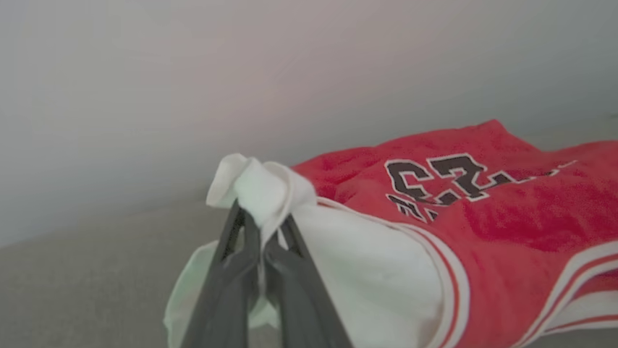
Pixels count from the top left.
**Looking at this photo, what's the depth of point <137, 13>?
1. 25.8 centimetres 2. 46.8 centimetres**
1

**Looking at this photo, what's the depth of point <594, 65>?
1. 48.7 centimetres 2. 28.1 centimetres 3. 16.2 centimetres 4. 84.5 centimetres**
1

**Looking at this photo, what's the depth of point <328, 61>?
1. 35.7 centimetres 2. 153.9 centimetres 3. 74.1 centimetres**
1

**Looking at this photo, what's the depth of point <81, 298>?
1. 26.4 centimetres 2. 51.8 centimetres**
1

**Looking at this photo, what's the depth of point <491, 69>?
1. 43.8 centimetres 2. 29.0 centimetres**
1

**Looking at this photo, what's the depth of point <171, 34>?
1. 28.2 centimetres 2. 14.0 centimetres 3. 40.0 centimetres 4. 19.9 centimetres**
1

